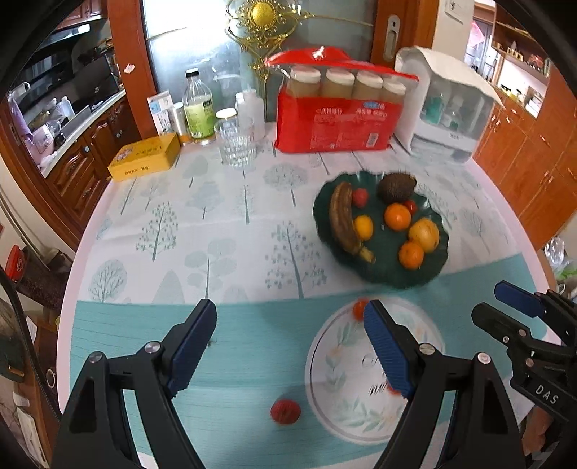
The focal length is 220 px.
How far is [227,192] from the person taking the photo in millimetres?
395

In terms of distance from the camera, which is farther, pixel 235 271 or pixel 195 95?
pixel 195 95

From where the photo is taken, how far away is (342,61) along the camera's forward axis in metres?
0.30

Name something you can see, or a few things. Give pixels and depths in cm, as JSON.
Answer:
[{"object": "red lychee-like fruit", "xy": [286, 411], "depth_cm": 18.5}, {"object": "white plate", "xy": [347, 397], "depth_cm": 21.3}, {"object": "worktop", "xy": [163, 233], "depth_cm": 34.1}]

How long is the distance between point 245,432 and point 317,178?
433mm

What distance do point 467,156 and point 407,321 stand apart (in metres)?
0.54

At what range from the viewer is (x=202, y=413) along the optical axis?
19.6 cm

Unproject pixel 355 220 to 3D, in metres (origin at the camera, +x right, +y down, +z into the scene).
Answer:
(0.103, -0.037, 0.326)

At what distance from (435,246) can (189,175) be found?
1.590 feet

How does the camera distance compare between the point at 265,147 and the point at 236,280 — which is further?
the point at 265,147

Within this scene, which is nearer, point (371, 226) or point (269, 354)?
point (269, 354)

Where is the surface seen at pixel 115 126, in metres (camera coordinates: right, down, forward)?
(-1.342, -0.926, 1.155)

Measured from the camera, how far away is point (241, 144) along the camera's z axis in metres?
0.41

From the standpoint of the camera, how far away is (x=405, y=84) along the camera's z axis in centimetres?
34.4

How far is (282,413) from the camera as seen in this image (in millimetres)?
185

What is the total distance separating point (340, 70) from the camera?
316 millimetres

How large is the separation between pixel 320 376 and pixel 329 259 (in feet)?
0.54

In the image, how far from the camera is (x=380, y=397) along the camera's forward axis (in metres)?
0.21
